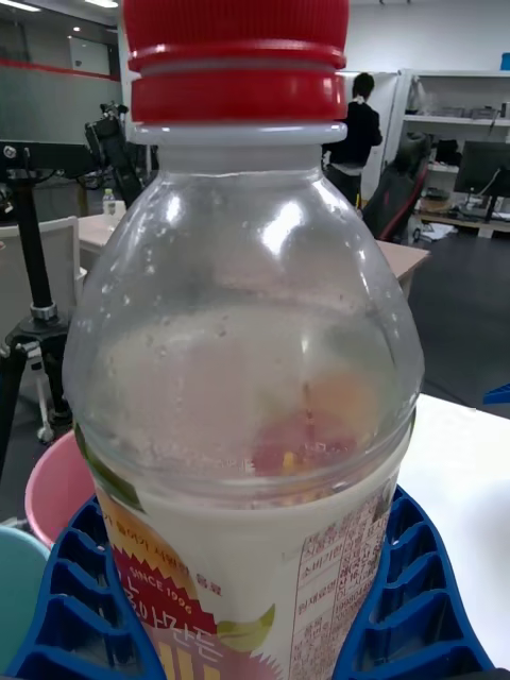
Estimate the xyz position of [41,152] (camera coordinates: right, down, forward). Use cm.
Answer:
(-32.0, -28.8, 62.6)

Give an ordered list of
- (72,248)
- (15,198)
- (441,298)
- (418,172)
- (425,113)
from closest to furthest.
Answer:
(15,198), (72,248), (418,172), (441,298), (425,113)

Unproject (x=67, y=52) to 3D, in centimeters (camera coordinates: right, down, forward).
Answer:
(-271.4, -424.1, 603.6)

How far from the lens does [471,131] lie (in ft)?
16.945

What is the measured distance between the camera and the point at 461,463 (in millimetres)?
669

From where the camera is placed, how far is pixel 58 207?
17.791 feet

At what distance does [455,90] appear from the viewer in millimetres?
5175

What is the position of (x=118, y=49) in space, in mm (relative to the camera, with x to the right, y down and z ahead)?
(-2126, -4634, 6523)

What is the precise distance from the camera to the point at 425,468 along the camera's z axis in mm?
663

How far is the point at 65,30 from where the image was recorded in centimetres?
594.8

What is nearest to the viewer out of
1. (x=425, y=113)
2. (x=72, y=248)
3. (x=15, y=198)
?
(x=15, y=198)

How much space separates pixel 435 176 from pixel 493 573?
18.365ft

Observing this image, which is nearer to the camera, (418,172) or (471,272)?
(418,172)

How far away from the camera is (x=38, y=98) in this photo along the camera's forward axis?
598.3 cm

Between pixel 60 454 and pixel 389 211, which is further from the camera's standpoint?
pixel 389 211

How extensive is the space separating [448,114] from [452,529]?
19.917 ft

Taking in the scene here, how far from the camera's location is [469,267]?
14.524ft

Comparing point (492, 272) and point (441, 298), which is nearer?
point (441, 298)

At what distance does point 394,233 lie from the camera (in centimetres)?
272.4

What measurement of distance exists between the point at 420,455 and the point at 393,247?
70.18 inches

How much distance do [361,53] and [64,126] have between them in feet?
14.511

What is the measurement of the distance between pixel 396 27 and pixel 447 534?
21.595 feet

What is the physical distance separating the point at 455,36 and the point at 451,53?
0.172 meters
